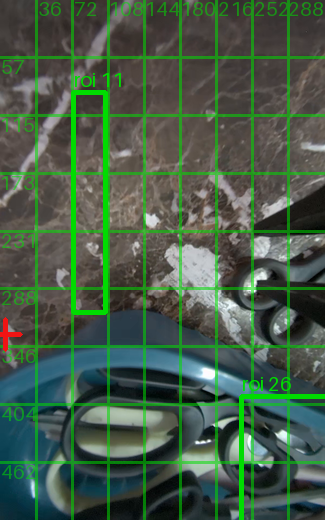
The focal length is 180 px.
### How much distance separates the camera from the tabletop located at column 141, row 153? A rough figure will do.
roughly 108mm

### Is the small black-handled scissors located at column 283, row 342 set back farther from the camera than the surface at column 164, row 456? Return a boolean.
true

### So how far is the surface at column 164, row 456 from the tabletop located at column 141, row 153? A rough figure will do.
roughly 161mm

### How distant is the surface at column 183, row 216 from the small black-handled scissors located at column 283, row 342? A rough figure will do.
roughly 104mm

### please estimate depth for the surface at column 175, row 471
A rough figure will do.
roughly 101mm

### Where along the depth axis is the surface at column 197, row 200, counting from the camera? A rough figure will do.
roughly 113mm

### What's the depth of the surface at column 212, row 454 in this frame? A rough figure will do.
roughly 105mm

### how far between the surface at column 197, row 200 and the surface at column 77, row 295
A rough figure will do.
roughly 91mm

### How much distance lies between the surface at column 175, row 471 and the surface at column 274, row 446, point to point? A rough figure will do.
roughly 54mm

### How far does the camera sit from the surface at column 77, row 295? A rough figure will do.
roughly 112mm

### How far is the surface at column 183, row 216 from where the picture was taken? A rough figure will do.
roughly 113mm

